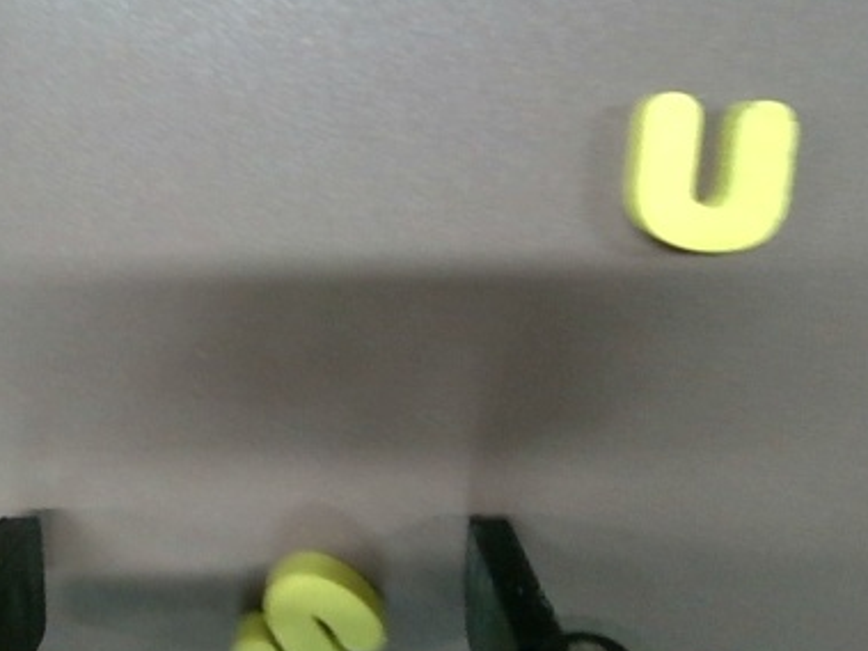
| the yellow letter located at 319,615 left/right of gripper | right |
